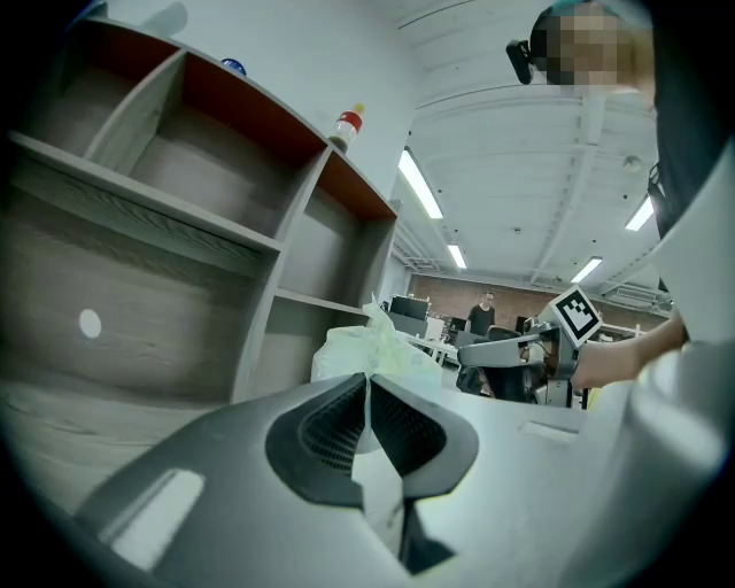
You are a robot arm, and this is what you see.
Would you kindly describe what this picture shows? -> A wide-angle view shows a dark gripper in front of a pale plastic bag, with a wooden shelving unit on the left, a person holding another gripper with a black-and-white marker on the right, and an office-like room behind.
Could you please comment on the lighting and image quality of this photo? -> The room is lit by bright ceiling lights, and the image has strong fisheye distortion with dark corners and a slightly soft look.
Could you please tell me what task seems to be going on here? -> Someone appears to be using hand-held grippers to handle a pale, translucent plastic bag near a shelving unit.
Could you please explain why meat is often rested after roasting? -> Resting lets the juices settle back through the meat, so less is lost when it is carved.
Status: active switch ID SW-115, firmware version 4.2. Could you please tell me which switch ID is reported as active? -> The active switch ID is SW-115.
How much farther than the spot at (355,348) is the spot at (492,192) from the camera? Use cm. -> 178.0 centimeters
